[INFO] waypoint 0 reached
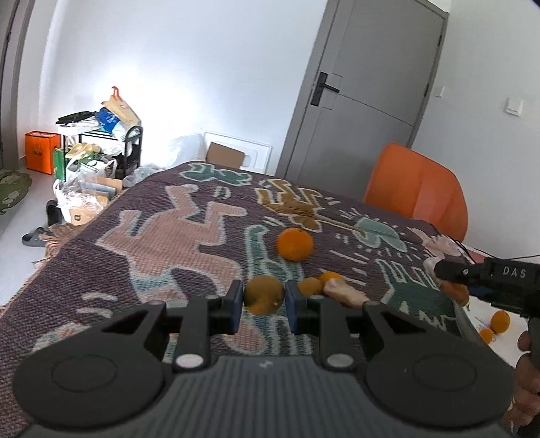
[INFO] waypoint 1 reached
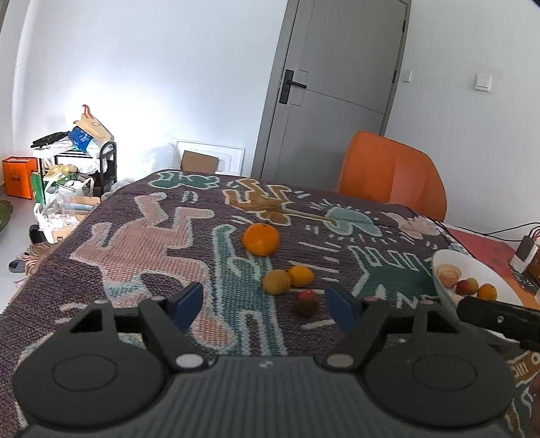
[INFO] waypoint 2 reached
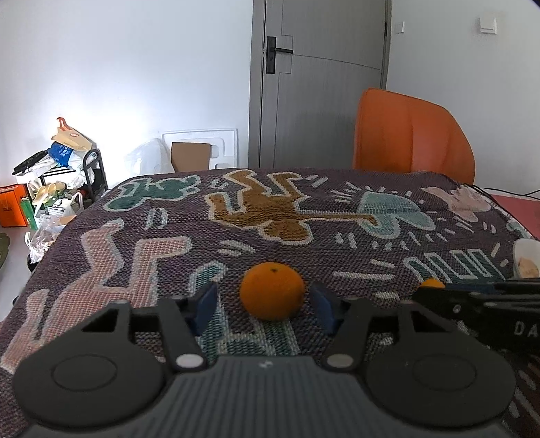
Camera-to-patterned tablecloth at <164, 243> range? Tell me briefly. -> Around 229 millimeters.
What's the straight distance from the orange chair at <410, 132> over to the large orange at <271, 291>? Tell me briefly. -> Somewhere around 727 millimeters.
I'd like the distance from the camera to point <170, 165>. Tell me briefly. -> Looks like 1395 millimeters.
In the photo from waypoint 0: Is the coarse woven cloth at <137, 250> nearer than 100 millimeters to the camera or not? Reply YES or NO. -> NO
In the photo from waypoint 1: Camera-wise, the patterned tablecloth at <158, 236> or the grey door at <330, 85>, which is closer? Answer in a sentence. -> The patterned tablecloth is closer.
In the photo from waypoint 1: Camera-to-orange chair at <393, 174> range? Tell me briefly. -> 843 millimeters or so.
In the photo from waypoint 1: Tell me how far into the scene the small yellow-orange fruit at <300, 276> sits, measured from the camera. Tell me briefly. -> 260 millimeters.
